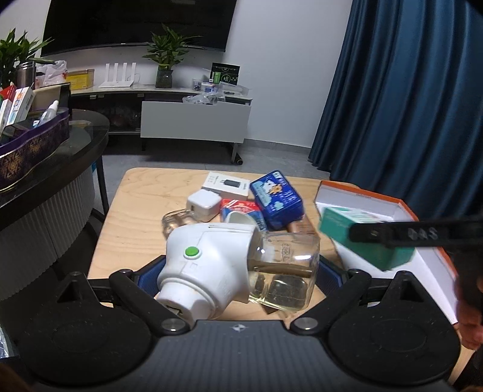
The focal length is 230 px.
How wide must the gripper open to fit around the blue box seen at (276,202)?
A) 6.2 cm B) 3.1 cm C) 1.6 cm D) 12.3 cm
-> A
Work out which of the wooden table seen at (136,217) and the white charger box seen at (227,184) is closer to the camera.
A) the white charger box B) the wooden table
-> B
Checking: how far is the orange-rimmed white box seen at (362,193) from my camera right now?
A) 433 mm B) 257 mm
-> A
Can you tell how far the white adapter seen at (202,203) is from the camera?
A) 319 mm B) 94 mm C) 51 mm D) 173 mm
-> A
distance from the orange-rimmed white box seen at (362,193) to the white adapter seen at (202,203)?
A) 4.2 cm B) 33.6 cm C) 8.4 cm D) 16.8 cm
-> B
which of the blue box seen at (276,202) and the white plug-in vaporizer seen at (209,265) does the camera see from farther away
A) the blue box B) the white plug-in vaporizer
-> A
